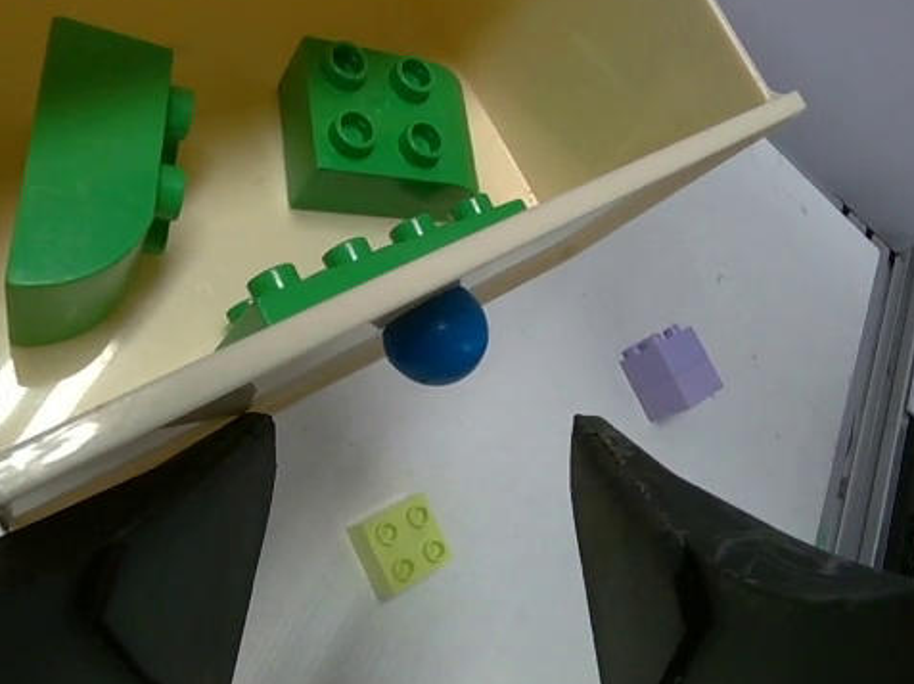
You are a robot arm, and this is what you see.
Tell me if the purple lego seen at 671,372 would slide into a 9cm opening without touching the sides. Yes
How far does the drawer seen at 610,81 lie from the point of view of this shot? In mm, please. It's roughly 166mm from the lens.
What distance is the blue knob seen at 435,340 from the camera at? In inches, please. Looks like 5.0in.
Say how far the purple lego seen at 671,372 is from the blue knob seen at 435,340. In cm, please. About 30.0cm.
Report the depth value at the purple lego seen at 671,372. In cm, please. The purple lego seen at 671,372 sits about 40.0cm away.
